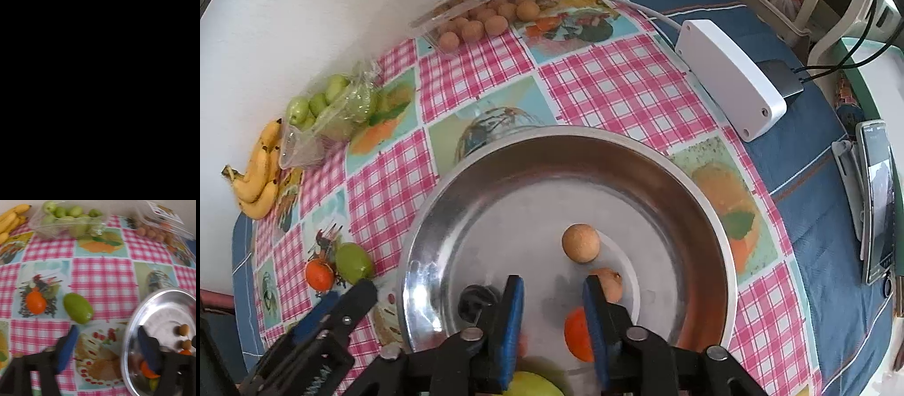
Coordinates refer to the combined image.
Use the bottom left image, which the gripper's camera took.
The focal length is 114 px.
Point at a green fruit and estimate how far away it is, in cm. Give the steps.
Location: (78, 308)
Edge pixels: (68, 314), (87, 300)
Apparent size = √((87 − 68)² + (314 − 300)²) = 24 px
Physical size ≈ 3.5 cm
Depth = focal length × physical size / apparent size = 114 × 3.5 / 24 = 16.6 cm
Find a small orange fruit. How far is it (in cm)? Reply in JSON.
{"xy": [36, 302], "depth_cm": 15.1}
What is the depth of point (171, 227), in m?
0.214
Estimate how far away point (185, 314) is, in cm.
21.4
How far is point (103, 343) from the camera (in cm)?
17.6
